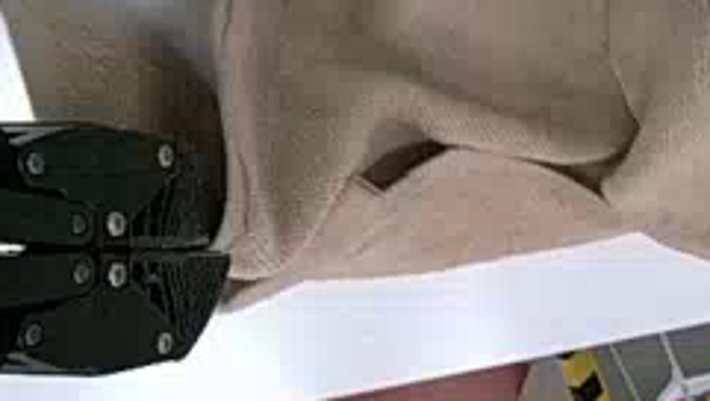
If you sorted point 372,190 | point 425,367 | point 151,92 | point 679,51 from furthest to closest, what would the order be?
point 425,367, point 372,190, point 151,92, point 679,51

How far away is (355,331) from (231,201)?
22.1 cm

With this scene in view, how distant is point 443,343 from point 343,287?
0.405 feet

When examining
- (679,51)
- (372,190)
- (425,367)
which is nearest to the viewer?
(679,51)

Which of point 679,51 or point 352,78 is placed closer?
point 679,51

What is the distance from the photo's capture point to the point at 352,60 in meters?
0.253

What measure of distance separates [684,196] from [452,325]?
22.1 cm

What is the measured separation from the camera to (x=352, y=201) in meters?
0.286

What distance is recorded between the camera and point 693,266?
456 millimetres

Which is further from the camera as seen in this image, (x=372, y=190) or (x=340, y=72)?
(x=372, y=190)

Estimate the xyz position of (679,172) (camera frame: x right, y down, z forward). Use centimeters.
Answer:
(14.0, -1.3, 26.1)

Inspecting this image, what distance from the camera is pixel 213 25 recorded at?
0.766 ft

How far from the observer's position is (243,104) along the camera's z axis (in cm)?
24.4

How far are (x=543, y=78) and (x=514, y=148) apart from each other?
0.110ft

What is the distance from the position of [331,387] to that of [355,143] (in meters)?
0.296

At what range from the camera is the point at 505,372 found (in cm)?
259.7

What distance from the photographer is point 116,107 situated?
24.5 cm

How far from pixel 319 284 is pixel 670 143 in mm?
220

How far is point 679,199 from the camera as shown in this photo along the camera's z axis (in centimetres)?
27.9

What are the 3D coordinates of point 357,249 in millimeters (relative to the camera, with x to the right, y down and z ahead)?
(2, 24, 318)

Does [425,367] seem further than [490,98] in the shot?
Yes

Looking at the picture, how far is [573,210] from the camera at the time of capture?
0.332m

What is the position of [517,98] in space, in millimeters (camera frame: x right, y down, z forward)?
(73, -46, 283)
